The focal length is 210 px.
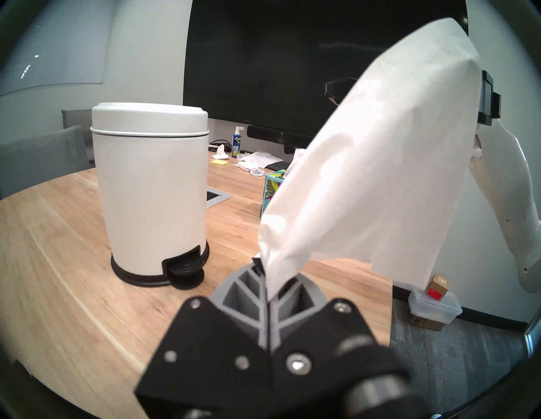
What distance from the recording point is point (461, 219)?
41.10 inches

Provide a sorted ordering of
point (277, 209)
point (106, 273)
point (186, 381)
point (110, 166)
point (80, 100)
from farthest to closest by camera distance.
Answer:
1. point (80, 100)
2. point (106, 273)
3. point (110, 166)
4. point (277, 209)
5. point (186, 381)

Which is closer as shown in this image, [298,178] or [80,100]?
[298,178]

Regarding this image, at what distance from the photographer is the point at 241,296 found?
92 millimetres

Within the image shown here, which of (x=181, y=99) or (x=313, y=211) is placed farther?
(x=181, y=99)

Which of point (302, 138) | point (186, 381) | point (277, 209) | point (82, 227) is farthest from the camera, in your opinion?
point (302, 138)

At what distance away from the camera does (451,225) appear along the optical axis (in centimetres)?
107.5

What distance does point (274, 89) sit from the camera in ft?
3.701

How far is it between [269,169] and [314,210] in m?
1.061

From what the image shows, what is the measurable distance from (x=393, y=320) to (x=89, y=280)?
5.050 ft

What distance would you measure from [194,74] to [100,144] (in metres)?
1.382

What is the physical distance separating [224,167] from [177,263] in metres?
0.784

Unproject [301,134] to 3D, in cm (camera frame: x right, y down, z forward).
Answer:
(18.4, -41.9, 114.7)

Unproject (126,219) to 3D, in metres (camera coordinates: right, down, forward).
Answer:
(-0.198, 0.015, 0.266)

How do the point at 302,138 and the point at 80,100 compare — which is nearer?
the point at 302,138

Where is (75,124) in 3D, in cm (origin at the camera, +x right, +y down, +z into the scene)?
(-195.4, -84.3, 167.9)

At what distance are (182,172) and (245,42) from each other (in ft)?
4.084

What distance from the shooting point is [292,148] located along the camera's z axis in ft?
4.188

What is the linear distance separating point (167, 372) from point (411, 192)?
0.109 metres

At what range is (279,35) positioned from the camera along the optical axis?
1.020 m

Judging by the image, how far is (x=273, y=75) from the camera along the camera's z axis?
1.106m

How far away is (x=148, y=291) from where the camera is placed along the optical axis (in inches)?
11.88

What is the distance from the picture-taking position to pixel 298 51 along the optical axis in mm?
1011
